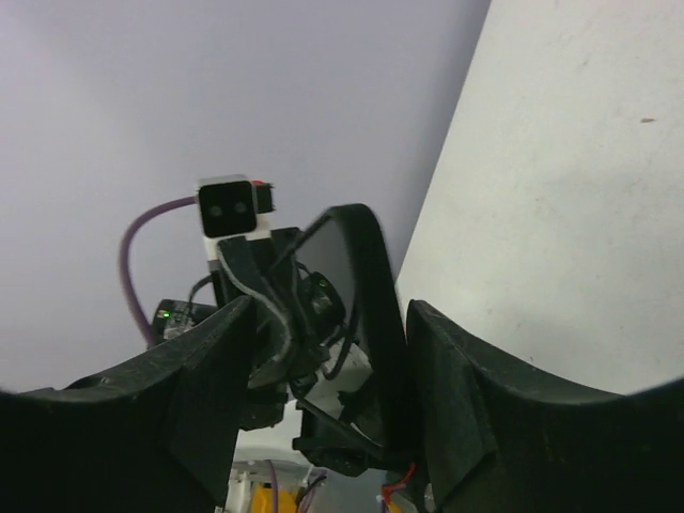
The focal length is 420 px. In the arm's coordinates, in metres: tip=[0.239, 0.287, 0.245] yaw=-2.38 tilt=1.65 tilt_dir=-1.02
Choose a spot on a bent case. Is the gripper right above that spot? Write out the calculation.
Bent case: pixel (368, 310)
Going straight down, the gripper lands at: (331, 307)
Offset right in the picture: about 0.026 m
Offset up in the picture: about -0.026 m
Picture right, in the arm's axes = (cos(yaw), sin(yaw)) = (cos(-2.38), sin(-2.38)) = (-0.724, -0.690)
Picture up, in the arm's axes = (-sin(yaw), cos(yaw)) = (0.690, -0.724)
Move = offset right * picture right + offset up * picture up = 0.026 * (-0.724, -0.690) + (-0.026) * (0.690, -0.724) = (-0.037, 0.001) m
Target = tip + move = (0.239, 0.287) + (-0.037, 0.001) = (0.202, 0.288) m
Length of the move = sqrt((-0.037)^2 + 0.001^2) = 0.037 m
Lined up (within 0.02 m)? 0.037 >= 0.02, so no
